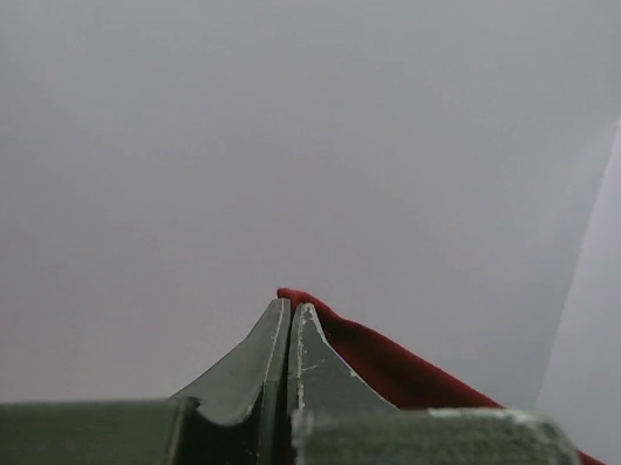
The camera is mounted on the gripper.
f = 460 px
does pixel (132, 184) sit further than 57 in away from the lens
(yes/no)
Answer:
no
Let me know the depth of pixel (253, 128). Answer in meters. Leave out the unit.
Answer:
0.706
